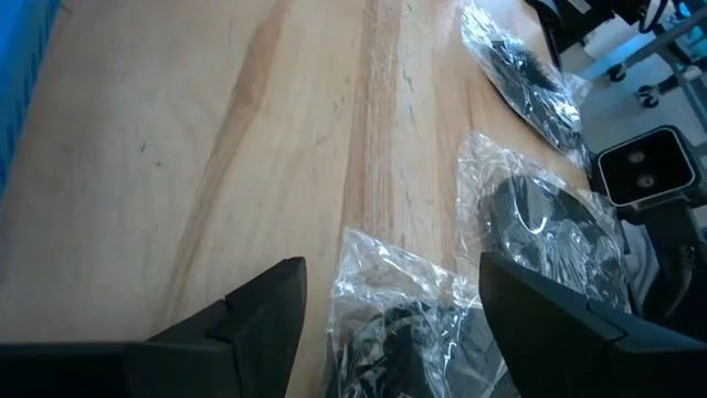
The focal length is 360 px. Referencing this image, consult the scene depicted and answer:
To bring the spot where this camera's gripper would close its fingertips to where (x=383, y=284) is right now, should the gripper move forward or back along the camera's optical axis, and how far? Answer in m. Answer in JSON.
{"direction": "forward", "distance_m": 0.027}

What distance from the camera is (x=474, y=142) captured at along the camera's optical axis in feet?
0.681

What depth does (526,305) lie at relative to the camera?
3.17 inches

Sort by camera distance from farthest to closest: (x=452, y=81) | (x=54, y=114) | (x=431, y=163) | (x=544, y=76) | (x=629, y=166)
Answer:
(x=544, y=76) > (x=629, y=166) > (x=452, y=81) > (x=431, y=163) > (x=54, y=114)

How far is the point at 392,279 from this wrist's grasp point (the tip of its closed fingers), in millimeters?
32

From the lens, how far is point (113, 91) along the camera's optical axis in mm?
110

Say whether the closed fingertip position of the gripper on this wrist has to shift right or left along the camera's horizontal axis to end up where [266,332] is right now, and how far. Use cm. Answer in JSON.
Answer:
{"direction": "left", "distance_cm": 2.9}

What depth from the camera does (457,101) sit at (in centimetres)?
21.4

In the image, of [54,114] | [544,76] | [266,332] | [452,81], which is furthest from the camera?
[544,76]

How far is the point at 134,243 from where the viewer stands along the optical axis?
10.0cm

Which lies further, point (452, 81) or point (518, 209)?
point (452, 81)

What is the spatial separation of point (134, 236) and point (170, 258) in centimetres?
1.2

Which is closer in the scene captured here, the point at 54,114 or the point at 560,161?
the point at 54,114

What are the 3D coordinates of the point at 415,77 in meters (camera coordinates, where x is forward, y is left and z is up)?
(0.198, -0.033, 0.069)

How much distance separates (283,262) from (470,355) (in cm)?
8.6

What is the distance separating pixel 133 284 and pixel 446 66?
0.201 meters

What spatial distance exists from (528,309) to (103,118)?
0.127m

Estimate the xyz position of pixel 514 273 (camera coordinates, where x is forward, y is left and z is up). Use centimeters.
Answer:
(8.8, -3.9, -1.8)

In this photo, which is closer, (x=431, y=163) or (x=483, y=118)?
(x=431, y=163)

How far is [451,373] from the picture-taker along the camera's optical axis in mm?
130

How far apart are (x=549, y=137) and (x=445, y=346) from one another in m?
0.187

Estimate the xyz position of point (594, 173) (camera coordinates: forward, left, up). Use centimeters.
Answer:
(26.6, -17.9, 2.2)

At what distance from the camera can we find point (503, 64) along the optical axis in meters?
0.262

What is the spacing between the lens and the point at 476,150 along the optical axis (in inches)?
8.08

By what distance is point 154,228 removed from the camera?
10.4 cm

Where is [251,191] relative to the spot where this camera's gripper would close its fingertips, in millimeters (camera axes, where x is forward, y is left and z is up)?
(14, 46, 23)

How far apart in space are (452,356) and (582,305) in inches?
2.86
